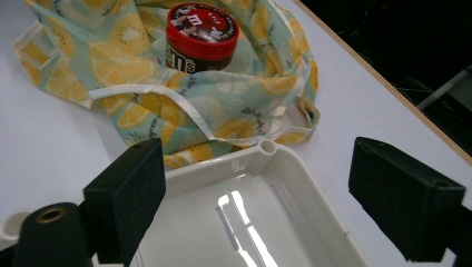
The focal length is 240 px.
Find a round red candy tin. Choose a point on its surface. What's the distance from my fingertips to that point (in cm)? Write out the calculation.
Where the fingertips would meet: pixel (254, 147), depth ≈ 11.2 cm
Round red candy tin: pixel (202, 30), depth ≈ 20.2 cm
Forward = object depth - fingertip depth = 20.2 - 11.2 = 9.0 cm
Right of the fingertips ≈ -3.7 cm
Down from the fingertips ≈ -9.2 cm
Distance = sqrt(forward^2 + right^2 + down^2) = sqrt(9.0^2 + (-3.7)^2 + (-9.2)^2) = 13.4 cm
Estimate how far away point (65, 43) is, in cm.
18.8
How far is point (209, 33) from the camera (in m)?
0.202
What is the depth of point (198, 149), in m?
0.193
